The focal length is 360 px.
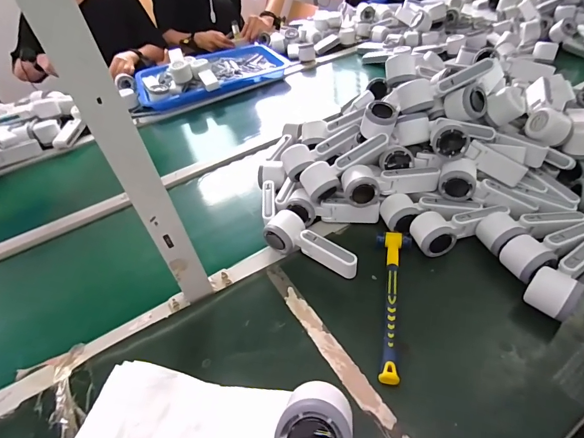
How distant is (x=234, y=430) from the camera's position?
389mm

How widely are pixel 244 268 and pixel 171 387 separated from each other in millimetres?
225

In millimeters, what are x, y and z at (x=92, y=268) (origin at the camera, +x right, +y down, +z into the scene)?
(-478, 119, 902)

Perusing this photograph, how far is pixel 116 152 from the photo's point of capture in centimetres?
38.1

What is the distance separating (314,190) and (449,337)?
30.5 cm

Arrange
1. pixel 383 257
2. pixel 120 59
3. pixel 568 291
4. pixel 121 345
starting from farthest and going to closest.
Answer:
pixel 120 59 → pixel 383 257 → pixel 121 345 → pixel 568 291

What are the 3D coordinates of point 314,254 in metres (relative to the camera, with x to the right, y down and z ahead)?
(0.038, 0.058, 0.591)

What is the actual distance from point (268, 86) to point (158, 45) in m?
0.58

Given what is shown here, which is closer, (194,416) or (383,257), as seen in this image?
(194,416)

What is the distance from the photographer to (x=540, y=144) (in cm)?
60.7

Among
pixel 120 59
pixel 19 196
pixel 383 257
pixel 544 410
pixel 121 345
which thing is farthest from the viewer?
pixel 120 59

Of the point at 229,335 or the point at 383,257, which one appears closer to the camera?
the point at 229,335

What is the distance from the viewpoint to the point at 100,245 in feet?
2.91

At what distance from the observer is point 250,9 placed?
169.8cm

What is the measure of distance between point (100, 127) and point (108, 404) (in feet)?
0.98

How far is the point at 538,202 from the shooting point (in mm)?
587

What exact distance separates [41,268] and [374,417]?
0.79m

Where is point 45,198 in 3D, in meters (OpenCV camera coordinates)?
(-0.704, -0.061, 1.075)

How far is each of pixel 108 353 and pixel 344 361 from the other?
1.033 ft

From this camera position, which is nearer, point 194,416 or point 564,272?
point 194,416

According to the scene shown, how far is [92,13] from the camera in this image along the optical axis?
1.39m

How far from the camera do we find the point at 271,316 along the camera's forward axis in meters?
0.54

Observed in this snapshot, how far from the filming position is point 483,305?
1.716 ft
